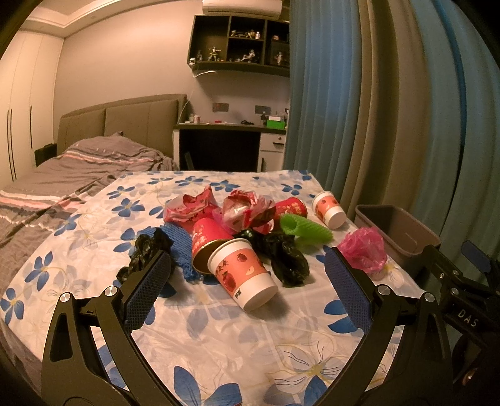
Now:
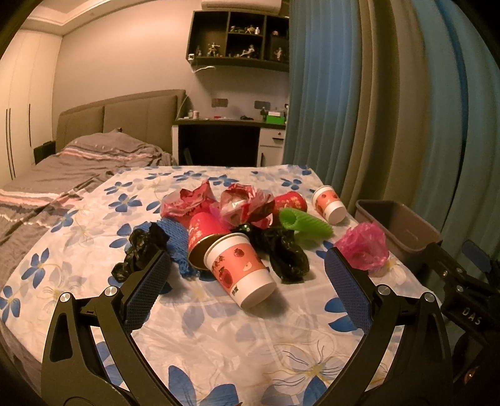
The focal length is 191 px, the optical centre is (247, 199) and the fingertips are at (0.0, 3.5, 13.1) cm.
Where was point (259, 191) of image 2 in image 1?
[261, 198]
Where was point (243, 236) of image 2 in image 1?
[245, 241]
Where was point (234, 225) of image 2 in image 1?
[237, 230]
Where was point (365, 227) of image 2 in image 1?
[364, 232]
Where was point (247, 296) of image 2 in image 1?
[249, 299]
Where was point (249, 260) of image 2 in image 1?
[252, 265]
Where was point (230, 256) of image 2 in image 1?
[233, 260]
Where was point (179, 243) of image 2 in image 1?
[182, 248]
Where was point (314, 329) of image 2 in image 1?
[314, 331]
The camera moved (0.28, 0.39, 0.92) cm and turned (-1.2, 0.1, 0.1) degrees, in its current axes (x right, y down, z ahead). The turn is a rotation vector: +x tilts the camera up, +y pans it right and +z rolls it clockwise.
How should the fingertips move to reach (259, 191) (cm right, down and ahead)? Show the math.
Same point in image 1: (261, 198)
Lens distortion: small
Corrected for the turn = (261, 198) rotated by (1.2, -0.1, -0.1) degrees = (261, 194)
Shift in y = 194 - 191 = 3 px, too small to triangulate
Depth ≈ 30.0 cm
Right of the camera = (x - centre x) * depth / focal length = (259 - 247) * 30.0 / 191 = 1.9 cm
Down from the camera = (y - centre y) * depth / focal length = (191 - 199) * 30.0 / 191 = -1.3 cm
From the fingertips = (right, down, depth) - fingertips = (1.9, -1.3, 30.0) - (0.0, 3.5, 13.1) = (1.9, -4.8, 16.9) cm
Between the fingers? no
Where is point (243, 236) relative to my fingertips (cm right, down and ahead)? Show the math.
Same point in image 1: (245, 241)
Lens distortion: small
Corrected for the turn = (245, 241) rotated by (1.2, -0.1, -0.1) degrees = (245, 237)
Shift in x = 245 - 243 = 2 px, too small to triangulate
Depth ≈ 25.4 cm
Right of the camera = (x - centre x) * depth / focal length = (243 - 247) * 25.4 / 191 = -0.5 cm
Down from the camera = (y - centre y) * depth / focal length = (236 - 199) * 25.4 / 191 = 4.9 cm
From the fingertips = (right, down, depth) - fingertips = (-0.5, 4.9, 25.4) - (0.0, 3.5, 13.1) = (-0.5, 1.4, 12.3) cm
Between the fingers? no
